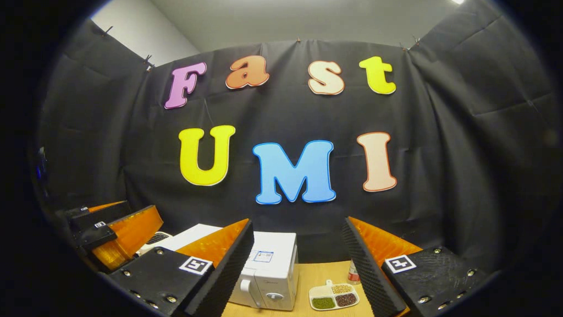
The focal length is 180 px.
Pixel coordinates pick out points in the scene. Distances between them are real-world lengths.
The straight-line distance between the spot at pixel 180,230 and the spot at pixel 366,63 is 54.6 inches.
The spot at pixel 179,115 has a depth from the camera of 30.3 inches.
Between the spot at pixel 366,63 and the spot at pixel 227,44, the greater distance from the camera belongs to the spot at pixel 227,44.
